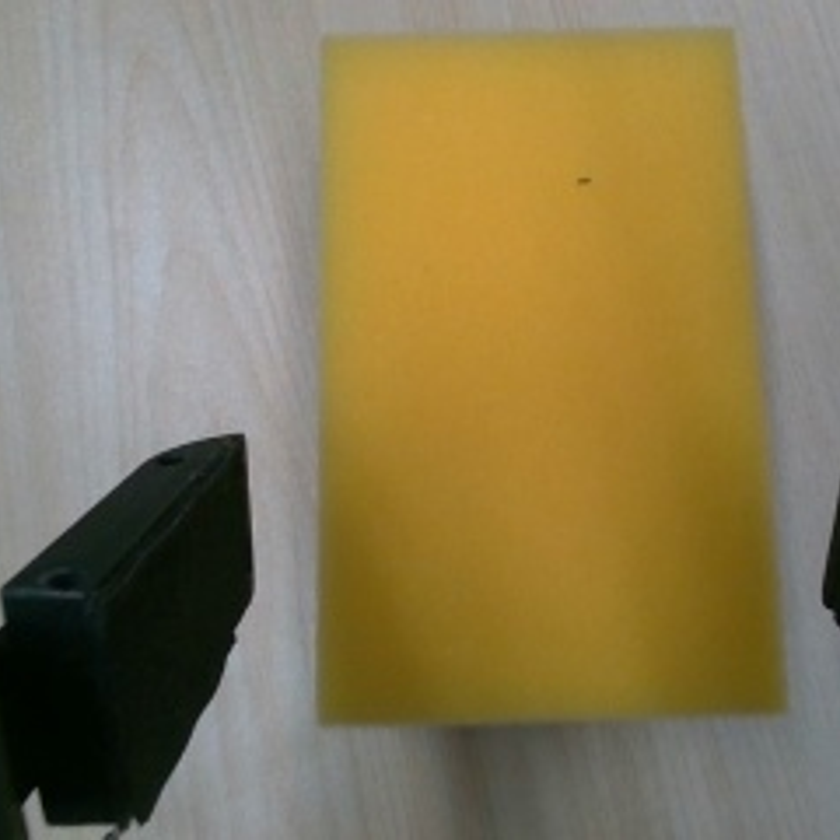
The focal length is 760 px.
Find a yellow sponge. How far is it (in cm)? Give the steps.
Location: (551, 568)
Opposite edges: (323, 383), (757, 373)
Apparent size = √((757 − 323)² + (383 − 373)²) = 434 px
Actual size ≈ 6.8 cm
Distance = focal length × actual size ÷ apparent size = 760 × 6.8 ÷ 434 = 11.9 cm
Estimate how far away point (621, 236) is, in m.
0.121
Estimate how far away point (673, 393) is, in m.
0.118
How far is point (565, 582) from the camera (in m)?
0.115
